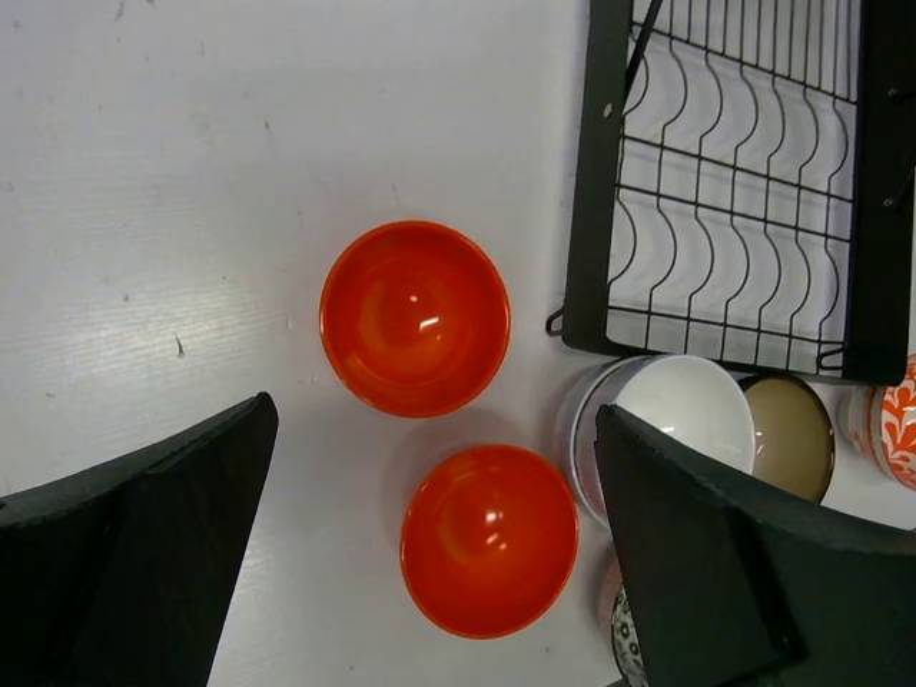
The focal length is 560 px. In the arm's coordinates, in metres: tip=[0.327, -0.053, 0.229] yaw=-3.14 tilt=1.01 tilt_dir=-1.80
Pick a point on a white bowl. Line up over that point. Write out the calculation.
White bowl: at (681, 394)
Spot straight below the gripper: (333, 402)
Gap right in the picture: about 0.207 m
Gap up in the picture: about 0.008 m
Picture right, in the arm's axes = (cos(yaw), sin(yaw)) = (cos(-3.14), sin(-3.14)) = (-1.000, -0.002)
Picture up, in the arm's axes = (-sin(yaw), cos(yaw)) = (0.002, -1.000)
Move = gap right * picture right + gap up * picture up = 0.207 * (-1.000, -0.002) + 0.008 * (0.002, -1.000) = (-0.207, -0.008) m
Target = tip + move = (0.327, -0.053) + (-0.207, -0.008) = (0.120, -0.061) m
Distance to move = sqrt((-0.207)^2 + (-0.008)^2) = 0.207 m
Lined up before the move (within 0.02 m)? 0.207 >= 0.02, so no
